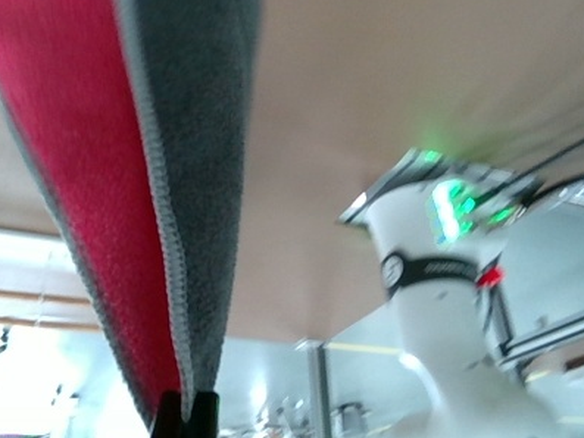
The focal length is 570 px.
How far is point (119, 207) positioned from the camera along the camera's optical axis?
0.178 meters

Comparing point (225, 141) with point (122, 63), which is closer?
point (225, 141)

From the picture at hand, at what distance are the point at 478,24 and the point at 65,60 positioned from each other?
47.8 centimetres

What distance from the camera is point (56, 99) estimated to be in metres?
0.195

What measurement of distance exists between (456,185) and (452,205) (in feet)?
0.098

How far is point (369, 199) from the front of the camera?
84.7 cm

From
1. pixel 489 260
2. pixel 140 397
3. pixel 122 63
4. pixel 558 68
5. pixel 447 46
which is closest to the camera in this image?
pixel 140 397

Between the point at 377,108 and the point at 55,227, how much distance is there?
523 mm

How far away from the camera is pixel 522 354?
1602mm

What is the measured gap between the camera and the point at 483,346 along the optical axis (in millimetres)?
712

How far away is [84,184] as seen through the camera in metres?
0.183

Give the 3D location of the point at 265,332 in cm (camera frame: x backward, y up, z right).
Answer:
(-133.6, -26.7, -6.4)

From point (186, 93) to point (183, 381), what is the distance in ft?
0.260

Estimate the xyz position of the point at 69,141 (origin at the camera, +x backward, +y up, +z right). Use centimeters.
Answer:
(-18.9, 2.7, -7.6)

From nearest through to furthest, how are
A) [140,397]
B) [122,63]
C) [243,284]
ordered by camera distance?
[140,397] → [122,63] → [243,284]

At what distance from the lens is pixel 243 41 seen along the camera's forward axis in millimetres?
173

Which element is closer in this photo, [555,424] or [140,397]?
[140,397]

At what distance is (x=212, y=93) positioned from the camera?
0.161 meters

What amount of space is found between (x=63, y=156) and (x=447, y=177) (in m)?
0.680

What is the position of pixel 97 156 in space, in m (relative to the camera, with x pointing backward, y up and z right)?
(-0.185, 0.021, -0.065)

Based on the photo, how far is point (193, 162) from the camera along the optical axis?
155 millimetres

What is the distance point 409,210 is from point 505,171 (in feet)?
0.463

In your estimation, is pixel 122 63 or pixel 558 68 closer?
pixel 122 63
